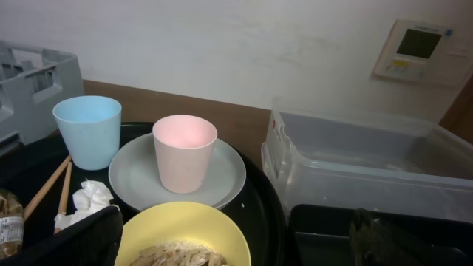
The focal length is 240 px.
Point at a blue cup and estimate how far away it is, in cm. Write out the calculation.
Position in the image: (87, 114)
Opposite edges: (86, 96), (86, 169)
Span in pixels = 169 − 96 = 73 px
True span ≈ 10.2 cm
Depth = focal length × true span / span in pixels = 240 × 10.2 / 73 = 33.5 cm
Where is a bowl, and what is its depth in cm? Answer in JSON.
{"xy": [179, 221], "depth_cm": 25.1}
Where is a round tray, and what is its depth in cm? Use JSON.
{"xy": [28, 165], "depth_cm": 31.6}
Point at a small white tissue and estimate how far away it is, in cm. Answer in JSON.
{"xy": [92, 198], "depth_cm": 24.0}
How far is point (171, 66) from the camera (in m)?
0.588
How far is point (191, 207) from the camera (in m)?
0.252
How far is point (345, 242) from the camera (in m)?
0.300
